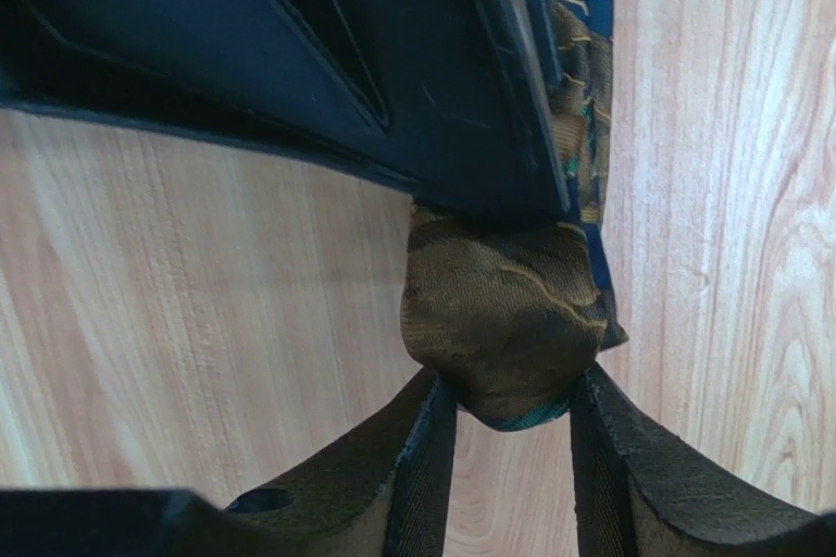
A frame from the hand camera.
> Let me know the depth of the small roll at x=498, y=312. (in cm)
12.1 cm.
